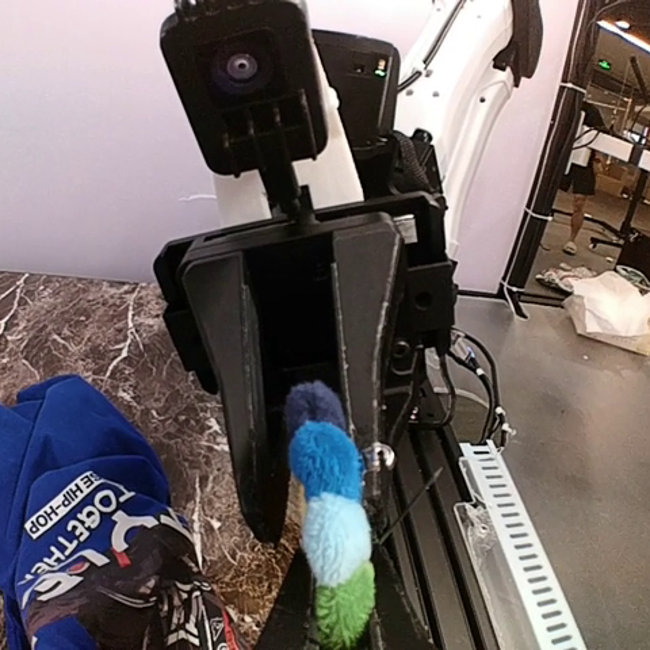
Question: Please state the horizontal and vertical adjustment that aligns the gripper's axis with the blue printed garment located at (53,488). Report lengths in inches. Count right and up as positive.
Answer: -6.5, -4.0

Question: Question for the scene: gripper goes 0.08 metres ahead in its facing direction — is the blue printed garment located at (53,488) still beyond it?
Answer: yes

